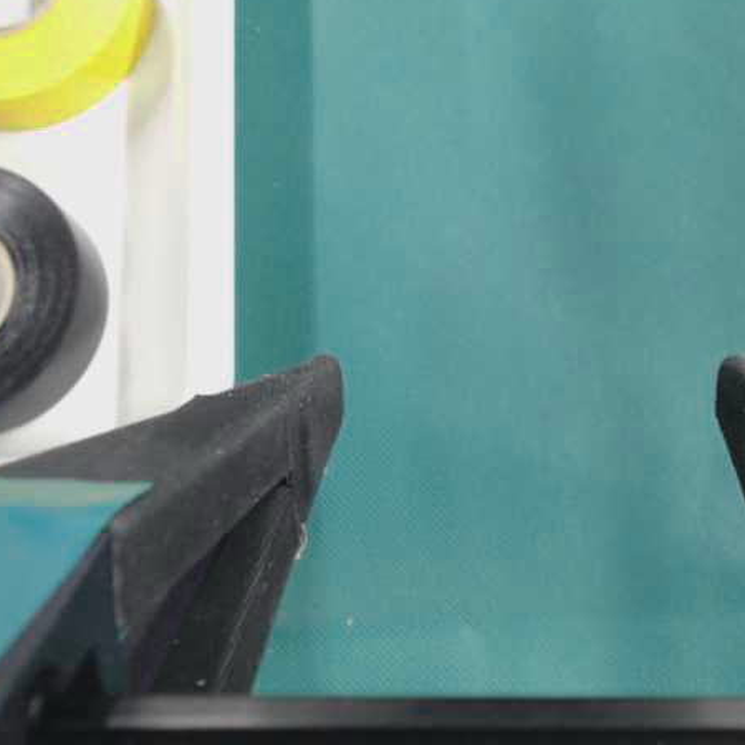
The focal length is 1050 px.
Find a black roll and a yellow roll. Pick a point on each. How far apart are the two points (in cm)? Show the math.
Black roll: at (42, 348), depth ≈ 26.5 cm
Yellow roll: at (50, 67), depth ≈ 28.2 cm
Gap across the image ≈ 7.6 cm
Depth gap = 28.2 - 26.5 = 1.7 cm
Straight-line distance = √(gap across the image² + depth gap²) = √(7.6² + 1.7²) = 7.8 cm
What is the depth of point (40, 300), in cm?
26.7
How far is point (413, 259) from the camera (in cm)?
28.8
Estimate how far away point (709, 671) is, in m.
0.259
